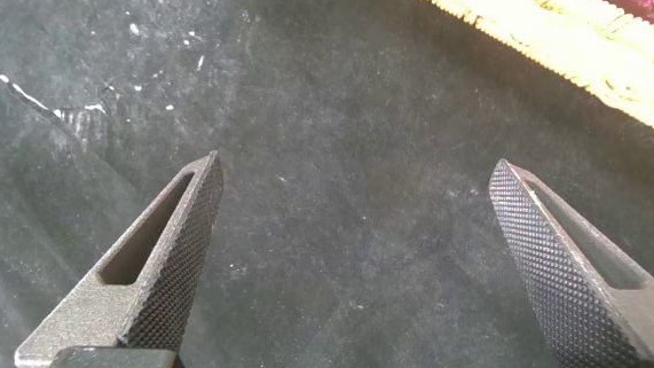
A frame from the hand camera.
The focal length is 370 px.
Using depth, how far is the surface at (289, 120) from the surface at (343, 6)?
81 mm
Please determine how far apart the surface at (166, 62) and the surface at (269, 91) are.
91 mm
Who's farther from the camera here, the surface at (138, 208) or the surface at (577, 228)?
the surface at (138, 208)
